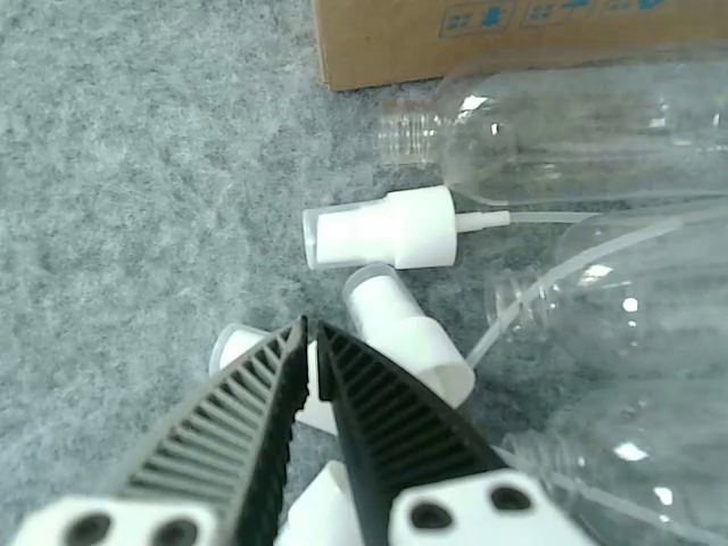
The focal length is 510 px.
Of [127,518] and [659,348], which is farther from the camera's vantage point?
[659,348]

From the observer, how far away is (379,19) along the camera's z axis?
143 millimetres

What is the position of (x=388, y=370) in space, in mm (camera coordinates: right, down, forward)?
(6, 19, 111)

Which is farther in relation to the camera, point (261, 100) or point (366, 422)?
point (261, 100)

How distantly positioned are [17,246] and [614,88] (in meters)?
0.19

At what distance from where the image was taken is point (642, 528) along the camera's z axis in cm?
12.6

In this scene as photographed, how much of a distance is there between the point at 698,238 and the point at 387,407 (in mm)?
99

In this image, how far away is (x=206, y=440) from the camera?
9.0 centimetres

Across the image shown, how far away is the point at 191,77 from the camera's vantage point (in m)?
0.17

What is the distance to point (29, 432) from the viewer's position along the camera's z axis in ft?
0.49

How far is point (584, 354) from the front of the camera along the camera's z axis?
0.14m

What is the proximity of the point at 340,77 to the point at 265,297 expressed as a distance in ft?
0.24

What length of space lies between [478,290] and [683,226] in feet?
0.18

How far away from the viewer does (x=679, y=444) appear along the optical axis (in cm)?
12.8

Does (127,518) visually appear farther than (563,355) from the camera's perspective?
No

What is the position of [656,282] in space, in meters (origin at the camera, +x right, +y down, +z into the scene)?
(0.077, 0.000, 0.136)

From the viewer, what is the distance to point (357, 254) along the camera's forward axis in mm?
131

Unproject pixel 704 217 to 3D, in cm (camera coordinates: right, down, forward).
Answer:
(9.2, -1.7, 13.8)

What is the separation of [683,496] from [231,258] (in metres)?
0.13

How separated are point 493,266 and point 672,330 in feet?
0.16

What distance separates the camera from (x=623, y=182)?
0.474 feet
